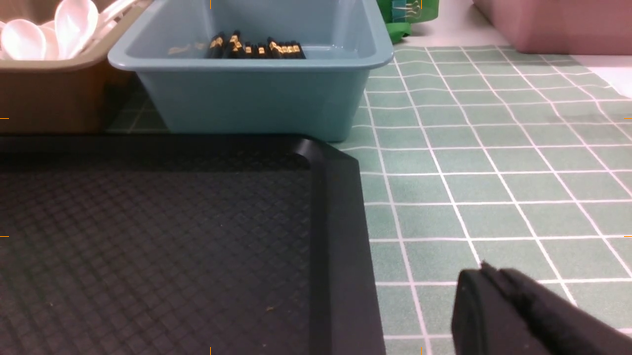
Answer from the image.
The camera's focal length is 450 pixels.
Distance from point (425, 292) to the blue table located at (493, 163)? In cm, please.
~16.6 centimeters
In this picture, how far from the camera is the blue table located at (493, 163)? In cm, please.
~39.9 centimeters
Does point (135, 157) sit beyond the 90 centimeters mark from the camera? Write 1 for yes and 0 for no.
0
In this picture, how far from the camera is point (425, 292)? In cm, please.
~28.8 centimeters
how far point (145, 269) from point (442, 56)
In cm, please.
~45.8 centimeters
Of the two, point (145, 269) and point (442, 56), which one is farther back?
point (442, 56)
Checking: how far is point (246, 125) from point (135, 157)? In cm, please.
~10.0 centimeters
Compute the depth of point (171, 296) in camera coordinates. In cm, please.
~27.6 centimeters
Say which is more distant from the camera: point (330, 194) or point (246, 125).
point (246, 125)
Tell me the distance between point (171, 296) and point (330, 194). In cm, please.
~12.4 centimeters
